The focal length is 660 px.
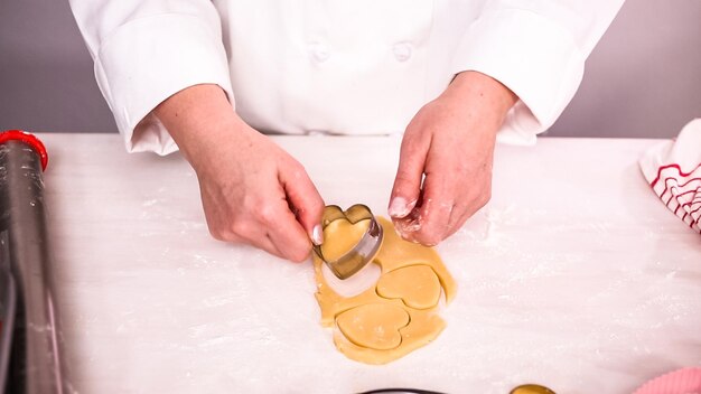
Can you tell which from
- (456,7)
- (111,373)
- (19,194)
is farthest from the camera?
(456,7)

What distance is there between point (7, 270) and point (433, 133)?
473 mm

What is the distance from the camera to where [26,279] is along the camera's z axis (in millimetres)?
657

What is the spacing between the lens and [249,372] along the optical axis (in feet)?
2.12

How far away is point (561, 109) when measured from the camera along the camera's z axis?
91cm

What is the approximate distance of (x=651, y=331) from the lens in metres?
0.71

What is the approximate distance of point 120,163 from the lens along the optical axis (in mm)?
917

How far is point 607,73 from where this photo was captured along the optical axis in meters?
1.48

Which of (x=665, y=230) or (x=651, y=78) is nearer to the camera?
(x=665, y=230)

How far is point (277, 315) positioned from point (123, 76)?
35cm

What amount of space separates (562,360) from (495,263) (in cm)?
15

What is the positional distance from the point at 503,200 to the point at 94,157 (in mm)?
570

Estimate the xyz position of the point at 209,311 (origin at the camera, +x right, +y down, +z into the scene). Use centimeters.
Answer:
(-15, 12, 70)

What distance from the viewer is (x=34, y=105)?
4.76 ft

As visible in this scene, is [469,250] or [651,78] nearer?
[469,250]

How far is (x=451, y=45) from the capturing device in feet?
3.12

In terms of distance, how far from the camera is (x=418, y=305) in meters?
0.72

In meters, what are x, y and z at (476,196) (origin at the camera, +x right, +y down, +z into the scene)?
(0.15, 0.00, 0.77)

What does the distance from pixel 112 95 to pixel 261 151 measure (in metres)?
0.23

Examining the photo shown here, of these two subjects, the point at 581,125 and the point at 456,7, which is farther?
the point at 581,125

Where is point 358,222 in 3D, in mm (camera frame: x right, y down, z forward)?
(9, 28, 740)

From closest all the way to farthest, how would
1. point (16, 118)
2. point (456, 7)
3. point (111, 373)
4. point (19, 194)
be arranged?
point (111, 373) → point (19, 194) → point (456, 7) → point (16, 118)

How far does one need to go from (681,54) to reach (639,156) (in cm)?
62
